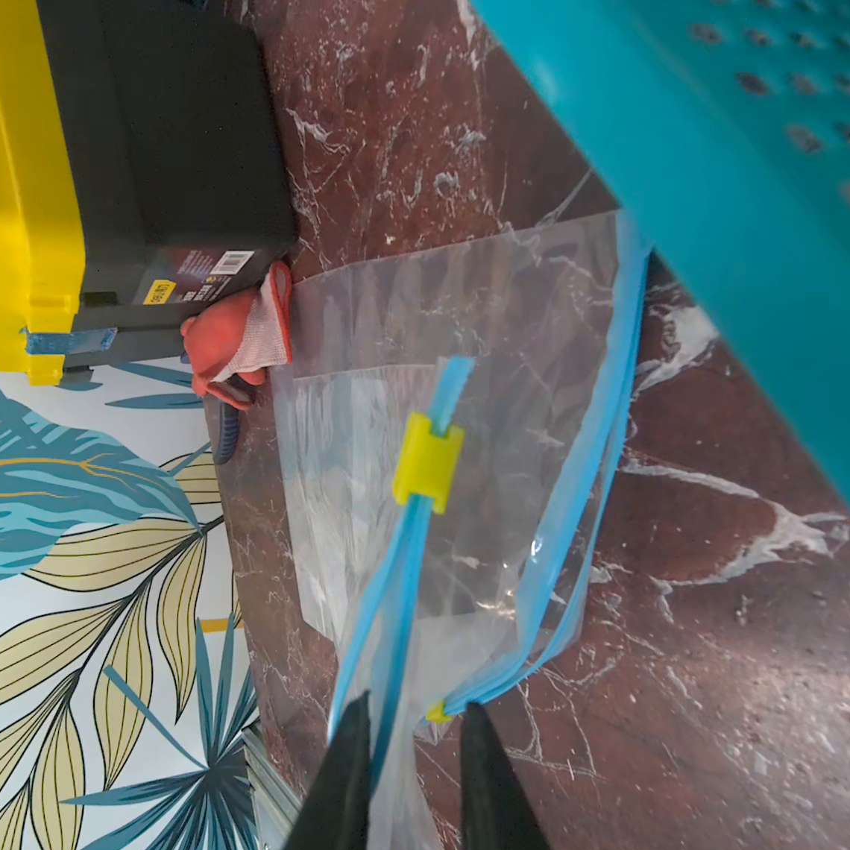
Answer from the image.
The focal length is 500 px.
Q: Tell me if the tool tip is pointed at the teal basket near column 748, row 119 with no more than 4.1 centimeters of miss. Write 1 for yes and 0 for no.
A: 0
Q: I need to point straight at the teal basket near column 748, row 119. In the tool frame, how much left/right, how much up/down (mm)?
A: 42 millimeters to the right / 93 millimeters up.
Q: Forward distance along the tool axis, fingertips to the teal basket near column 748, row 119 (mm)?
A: 12 millimeters.
